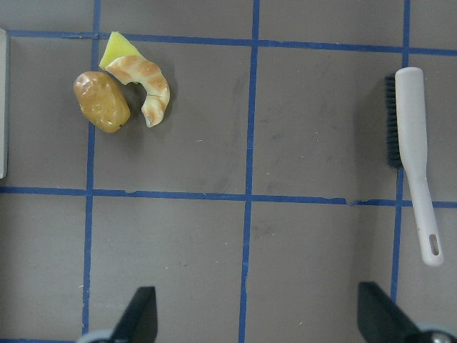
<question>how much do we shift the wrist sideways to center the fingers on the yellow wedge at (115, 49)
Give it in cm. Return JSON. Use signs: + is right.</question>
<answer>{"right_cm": -17.6}</answer>
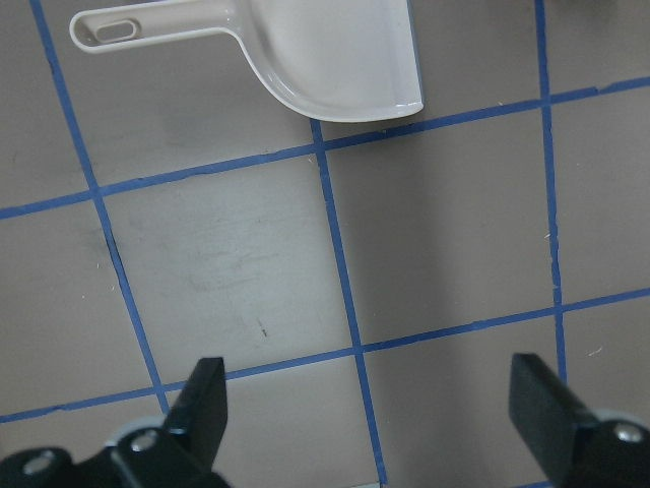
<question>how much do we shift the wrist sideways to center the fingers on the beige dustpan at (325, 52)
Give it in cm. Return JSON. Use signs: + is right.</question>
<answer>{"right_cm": -2.7}</answer>
